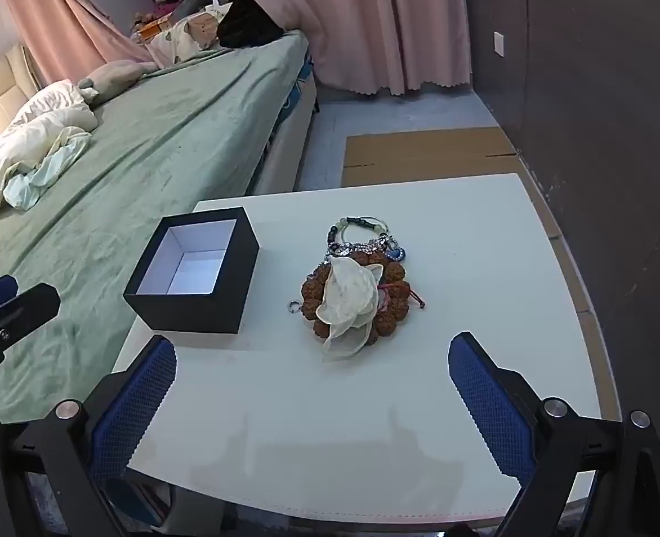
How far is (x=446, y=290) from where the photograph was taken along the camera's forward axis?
0.30 m

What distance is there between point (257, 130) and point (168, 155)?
23.5cm

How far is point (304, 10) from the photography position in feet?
4.18

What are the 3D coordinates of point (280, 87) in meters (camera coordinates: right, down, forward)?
(-0.151, -0.562, 0.966)

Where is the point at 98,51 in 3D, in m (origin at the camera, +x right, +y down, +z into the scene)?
(-1.390, -1.283, 1.432)

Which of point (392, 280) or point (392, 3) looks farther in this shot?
point (392, 3)

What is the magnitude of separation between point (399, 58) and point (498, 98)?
1.704 ft

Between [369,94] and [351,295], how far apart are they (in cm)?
176.9

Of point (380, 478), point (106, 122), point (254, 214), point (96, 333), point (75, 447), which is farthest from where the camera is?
point (106, 122)

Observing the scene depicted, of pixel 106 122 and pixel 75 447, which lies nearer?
pixel 75 447

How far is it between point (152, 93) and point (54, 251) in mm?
952

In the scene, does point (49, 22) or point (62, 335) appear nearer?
point (62, 335)

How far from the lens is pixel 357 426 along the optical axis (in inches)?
9.43

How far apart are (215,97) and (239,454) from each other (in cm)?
88.0

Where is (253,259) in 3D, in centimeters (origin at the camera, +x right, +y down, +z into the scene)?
(-8.3, -0.9, 37.3)

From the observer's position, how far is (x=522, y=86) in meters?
0.95

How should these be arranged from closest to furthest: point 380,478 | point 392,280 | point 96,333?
point 380,478 → point 392,280 → point 96,333

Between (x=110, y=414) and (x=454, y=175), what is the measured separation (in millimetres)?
1226

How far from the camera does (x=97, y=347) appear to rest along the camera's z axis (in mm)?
329

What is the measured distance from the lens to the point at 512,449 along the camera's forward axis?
0.220ft

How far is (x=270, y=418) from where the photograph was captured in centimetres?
25.5

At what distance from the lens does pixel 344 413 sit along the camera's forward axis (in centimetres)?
24.9

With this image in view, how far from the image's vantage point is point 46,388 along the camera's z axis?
29.6 cm
